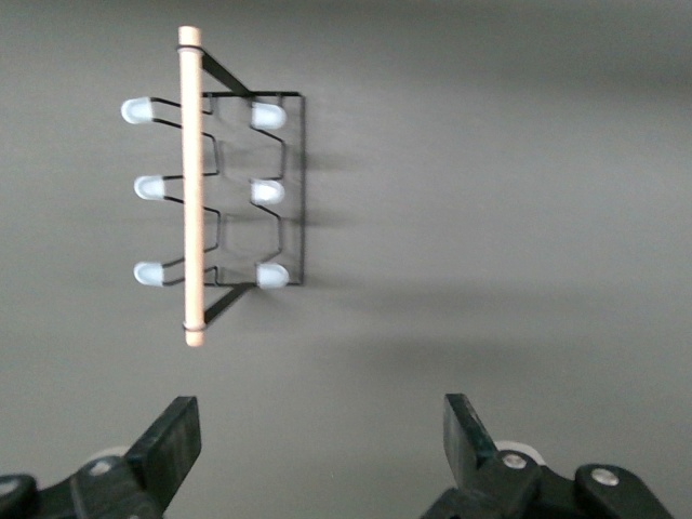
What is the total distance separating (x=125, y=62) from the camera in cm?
48.5

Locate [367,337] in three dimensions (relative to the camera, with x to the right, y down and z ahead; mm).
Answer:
(22, 94, 534)

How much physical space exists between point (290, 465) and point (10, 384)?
1.270ft

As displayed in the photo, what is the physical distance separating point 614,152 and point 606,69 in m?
0.10

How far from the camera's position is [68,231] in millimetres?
518

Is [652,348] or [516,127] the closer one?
[516,127]

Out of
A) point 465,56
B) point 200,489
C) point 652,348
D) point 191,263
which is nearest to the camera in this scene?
point 191,263

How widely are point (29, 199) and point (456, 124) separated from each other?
1.731 ft

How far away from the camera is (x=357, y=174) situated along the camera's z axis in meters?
0.50

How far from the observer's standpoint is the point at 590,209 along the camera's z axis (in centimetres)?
50.3

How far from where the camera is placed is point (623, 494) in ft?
0.30

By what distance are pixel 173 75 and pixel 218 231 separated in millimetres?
189

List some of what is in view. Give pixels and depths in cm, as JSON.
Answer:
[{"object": "rack", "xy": [260, 189], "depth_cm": 35.5}]

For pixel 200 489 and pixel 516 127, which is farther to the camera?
pixel 200 489

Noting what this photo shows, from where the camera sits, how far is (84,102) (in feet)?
1.62

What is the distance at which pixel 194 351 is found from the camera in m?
0.54

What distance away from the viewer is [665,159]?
493 mm

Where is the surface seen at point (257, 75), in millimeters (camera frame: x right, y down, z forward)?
(-106, -220, 485)
